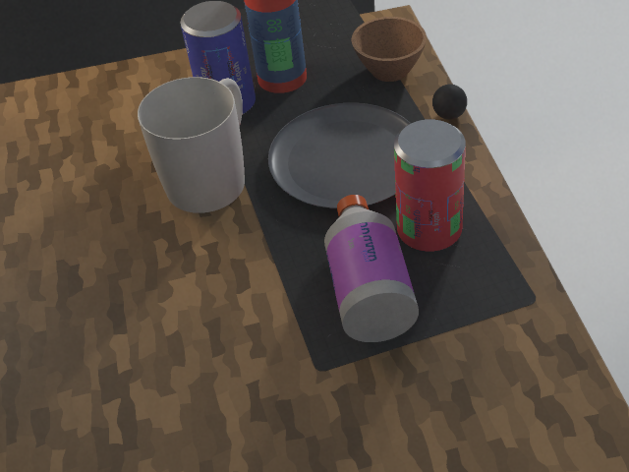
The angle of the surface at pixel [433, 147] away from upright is 90 deg.
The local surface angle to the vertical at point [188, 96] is 1 deg.
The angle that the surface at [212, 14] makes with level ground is 0 deg.
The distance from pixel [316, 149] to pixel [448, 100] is 15.7 cm.
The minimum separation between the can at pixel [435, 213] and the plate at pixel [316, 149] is 2.0 cm.
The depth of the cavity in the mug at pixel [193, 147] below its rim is 10.6 cm.
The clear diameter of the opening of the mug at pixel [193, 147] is 9.4 cm.
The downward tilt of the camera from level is 47 deg.
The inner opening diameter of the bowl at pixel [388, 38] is 8.0 cm.
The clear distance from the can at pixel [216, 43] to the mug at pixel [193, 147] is 3.0 cm.
